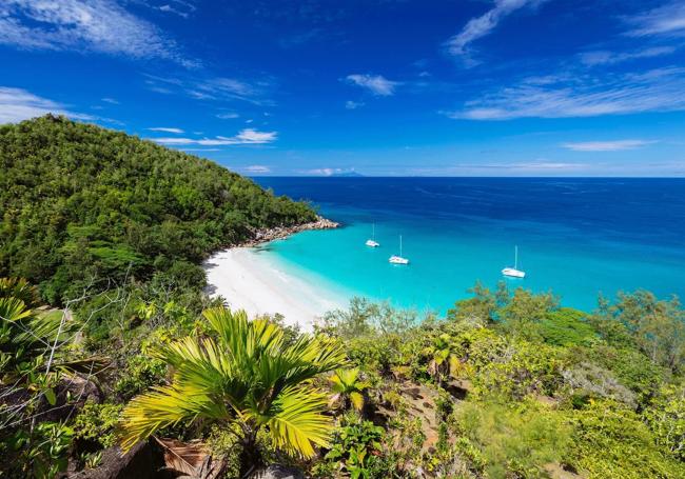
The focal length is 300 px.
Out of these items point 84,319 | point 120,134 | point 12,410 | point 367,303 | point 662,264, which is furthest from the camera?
point 120,134

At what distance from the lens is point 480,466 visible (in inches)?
201

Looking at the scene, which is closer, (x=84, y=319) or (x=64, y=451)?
(x=64, y=451)

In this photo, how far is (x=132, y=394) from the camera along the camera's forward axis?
5152mm

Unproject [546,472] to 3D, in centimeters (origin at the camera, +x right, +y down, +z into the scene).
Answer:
(395, 451, 588)

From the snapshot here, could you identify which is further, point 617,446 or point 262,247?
point 262,247

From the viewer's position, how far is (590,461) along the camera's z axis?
17.8 ft

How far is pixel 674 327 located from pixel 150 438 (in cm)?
2041

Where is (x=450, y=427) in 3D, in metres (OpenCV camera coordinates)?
(2.41, 4.21, 6.78)

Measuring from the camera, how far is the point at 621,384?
8719 mm

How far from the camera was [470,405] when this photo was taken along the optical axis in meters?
6.84

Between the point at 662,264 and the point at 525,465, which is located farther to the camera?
the point at 662,264

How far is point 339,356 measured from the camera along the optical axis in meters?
3.88

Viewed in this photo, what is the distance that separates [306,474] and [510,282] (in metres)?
31.4

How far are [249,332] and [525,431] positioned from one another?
558 cm

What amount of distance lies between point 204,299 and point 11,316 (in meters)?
15.3

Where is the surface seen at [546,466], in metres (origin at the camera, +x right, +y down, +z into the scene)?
(4.18, 4.67, 6.23)

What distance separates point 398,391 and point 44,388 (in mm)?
7550

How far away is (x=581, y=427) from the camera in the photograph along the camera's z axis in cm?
606

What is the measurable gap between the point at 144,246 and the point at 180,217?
14233 millimetres

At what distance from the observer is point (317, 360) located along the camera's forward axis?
3.64 metres

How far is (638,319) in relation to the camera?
16.6 m

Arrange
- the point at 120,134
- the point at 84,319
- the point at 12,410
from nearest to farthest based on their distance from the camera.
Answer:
the point at 12,410 < the point at 84,319 < the point at 120,134
